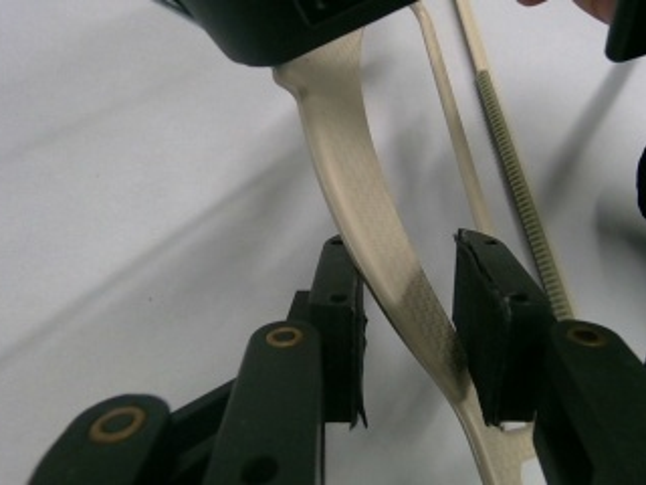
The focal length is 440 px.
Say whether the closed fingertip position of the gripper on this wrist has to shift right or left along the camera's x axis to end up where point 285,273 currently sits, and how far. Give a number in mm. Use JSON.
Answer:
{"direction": "left", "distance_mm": 31}

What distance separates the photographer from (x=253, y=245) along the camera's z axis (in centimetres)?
12.5

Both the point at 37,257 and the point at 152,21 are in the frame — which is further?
the point at 152,21

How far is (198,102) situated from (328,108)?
78 mm

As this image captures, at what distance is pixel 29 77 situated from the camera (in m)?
0.127

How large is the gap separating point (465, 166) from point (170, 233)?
0.368ft

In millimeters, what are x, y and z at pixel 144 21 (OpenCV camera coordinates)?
(-58, -72, 148)

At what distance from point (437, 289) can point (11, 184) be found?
115mm

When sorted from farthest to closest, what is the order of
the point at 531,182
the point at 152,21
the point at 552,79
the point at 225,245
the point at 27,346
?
the point at 552,79
the point at 531,182
the point at 152,21
the point at 225,245
the point at 27,346

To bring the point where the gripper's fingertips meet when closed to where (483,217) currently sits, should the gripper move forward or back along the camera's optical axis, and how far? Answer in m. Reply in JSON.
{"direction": "forward", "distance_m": 0.049}

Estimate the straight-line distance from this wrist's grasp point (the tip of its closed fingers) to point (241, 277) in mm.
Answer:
43

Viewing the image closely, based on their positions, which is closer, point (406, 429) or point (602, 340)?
point (602, 340)

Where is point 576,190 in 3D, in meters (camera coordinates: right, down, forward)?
(0.115, -0.023, 0.187)

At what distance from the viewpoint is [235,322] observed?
115 millimetres

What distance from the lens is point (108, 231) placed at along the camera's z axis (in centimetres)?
11.5

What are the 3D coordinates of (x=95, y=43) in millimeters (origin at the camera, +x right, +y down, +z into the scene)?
(-68, -60, 138)

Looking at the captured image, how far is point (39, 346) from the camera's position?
100 millimetres

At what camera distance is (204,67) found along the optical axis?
148mm

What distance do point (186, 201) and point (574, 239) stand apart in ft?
0.493

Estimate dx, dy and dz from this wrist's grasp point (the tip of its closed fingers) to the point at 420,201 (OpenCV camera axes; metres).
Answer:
(0.014, -0.022, 0.042)

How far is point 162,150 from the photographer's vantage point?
13.0cm

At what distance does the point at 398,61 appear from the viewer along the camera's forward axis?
184mm

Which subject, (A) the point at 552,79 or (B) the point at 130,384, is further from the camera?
(A) the point at 552,79

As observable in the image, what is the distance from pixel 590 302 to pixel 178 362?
0.148 meters

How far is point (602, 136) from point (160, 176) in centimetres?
21.3

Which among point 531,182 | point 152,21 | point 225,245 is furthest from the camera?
point 531,182

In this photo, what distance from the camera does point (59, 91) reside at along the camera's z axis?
5.03 inches
